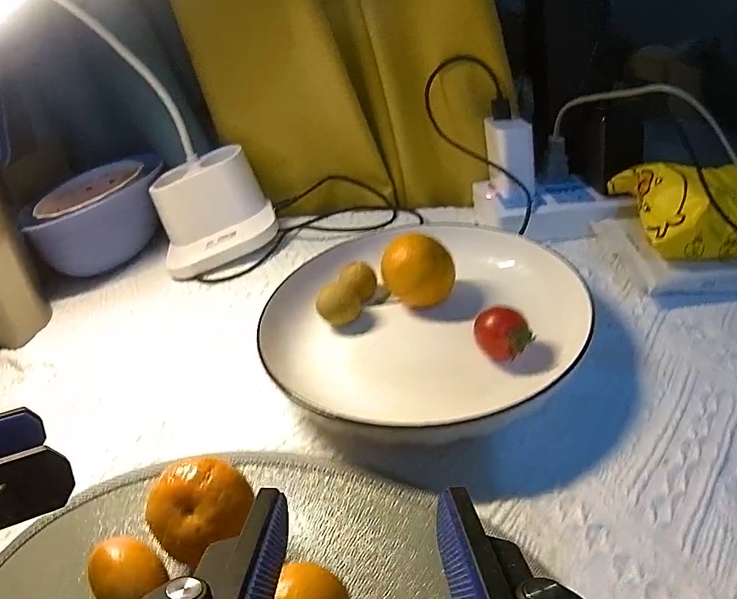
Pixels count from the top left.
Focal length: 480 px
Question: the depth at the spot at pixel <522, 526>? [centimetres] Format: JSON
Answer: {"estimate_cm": 16.2}

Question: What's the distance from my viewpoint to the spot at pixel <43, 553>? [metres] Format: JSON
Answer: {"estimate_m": 0.170}

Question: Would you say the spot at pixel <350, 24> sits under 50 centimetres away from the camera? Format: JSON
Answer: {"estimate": true}

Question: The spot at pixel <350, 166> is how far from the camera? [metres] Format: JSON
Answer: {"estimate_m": 0.419}

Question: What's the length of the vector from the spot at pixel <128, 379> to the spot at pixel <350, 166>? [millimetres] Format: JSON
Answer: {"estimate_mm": 260}

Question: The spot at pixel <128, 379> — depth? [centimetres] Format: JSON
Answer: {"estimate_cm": 27.9}

